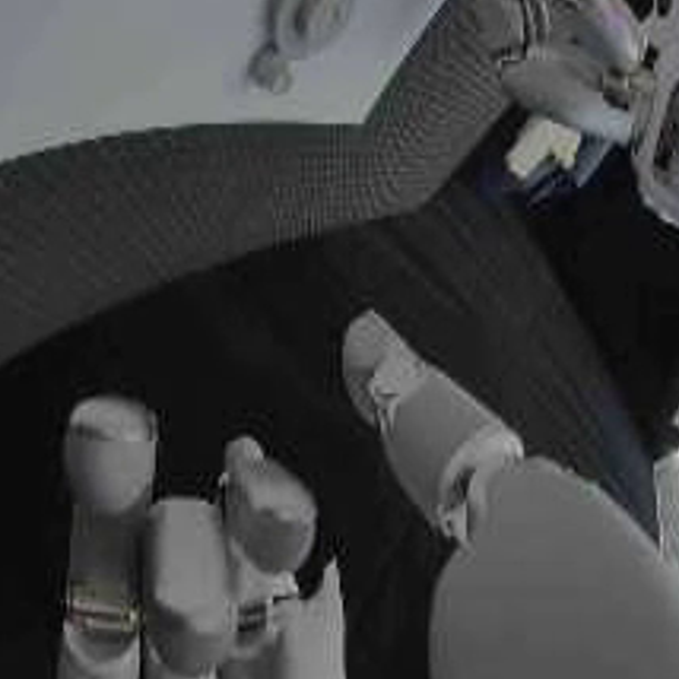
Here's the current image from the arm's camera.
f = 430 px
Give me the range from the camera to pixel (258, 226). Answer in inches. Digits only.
16.0
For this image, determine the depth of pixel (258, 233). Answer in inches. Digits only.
16.4
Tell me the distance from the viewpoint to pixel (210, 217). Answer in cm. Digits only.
33.6
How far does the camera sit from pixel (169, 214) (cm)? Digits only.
29.0
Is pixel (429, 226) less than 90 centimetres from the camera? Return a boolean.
false
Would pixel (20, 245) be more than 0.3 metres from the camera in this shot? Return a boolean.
false
